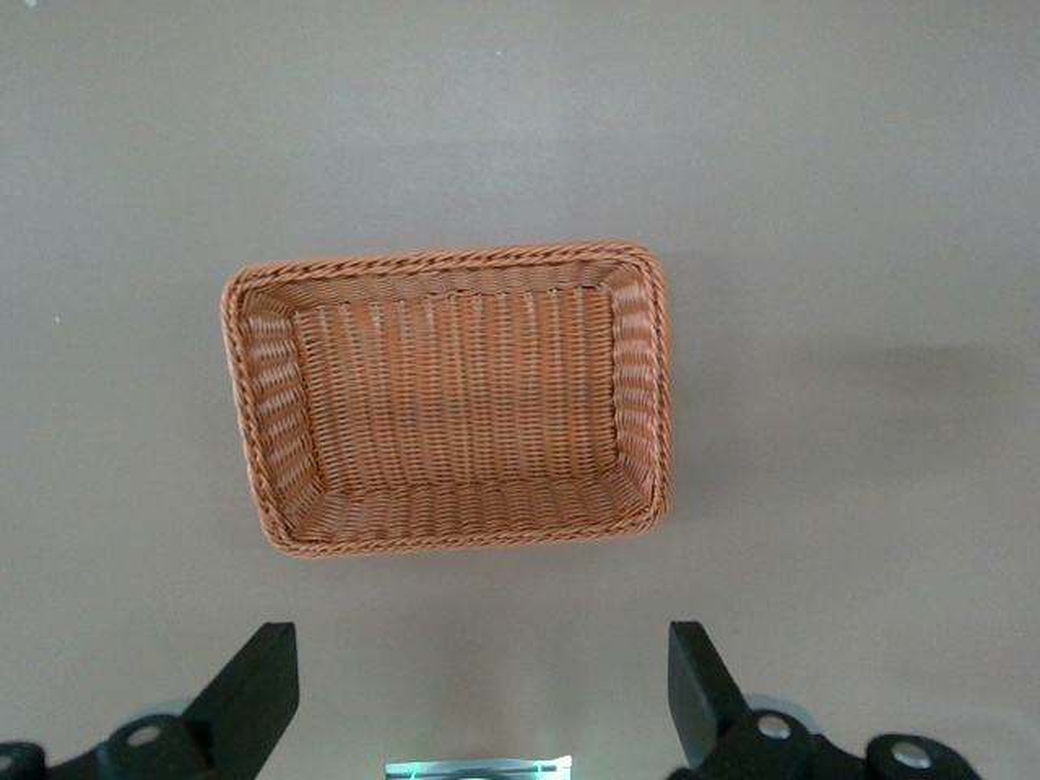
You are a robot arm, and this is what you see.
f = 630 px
**Teleop here, how wide is the brown basket near (449,397) so I can set the jaws?**
24.2 cm.

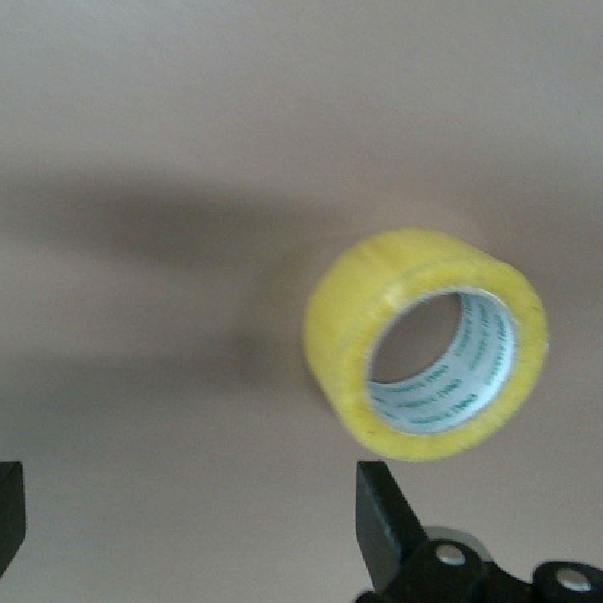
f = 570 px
**Teleop here, how wide is the tape near (430,414) so I can set the jaws?**
12.7 cm.

